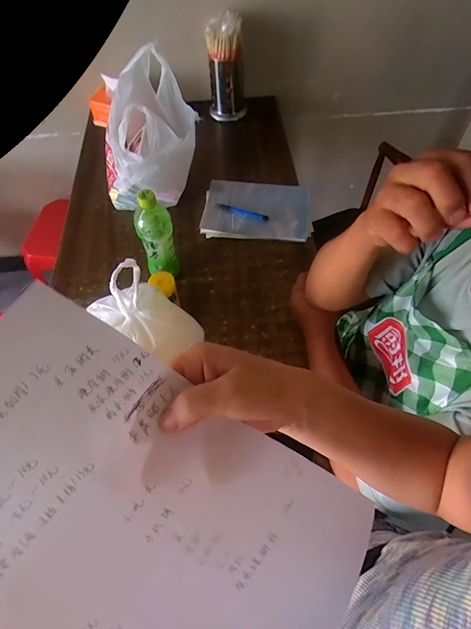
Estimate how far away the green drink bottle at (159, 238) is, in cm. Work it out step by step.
Edges: (147, 189), (161, 271)
Physical size: about 16.3 cm
Apparent size = sqrt((161 - 147)^2 + (271 - 189)^2) = 83 px
Focal length: about 350 px
Distance from the camera = focal length * physical size / apparent size = 350 * 16.3 / 83 = 68.7 cm
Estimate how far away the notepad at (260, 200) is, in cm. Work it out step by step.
Edges: (203, 209), (308, 214)
Physical size: about 26.0 cm
Apparent size = sqrt((308 - 203)^2 + (214 - 209)^2) = 105 px
Distance from the camera = focal length * physical size / apparent size = 350 * 26.0 / 105 = 86.7 cm
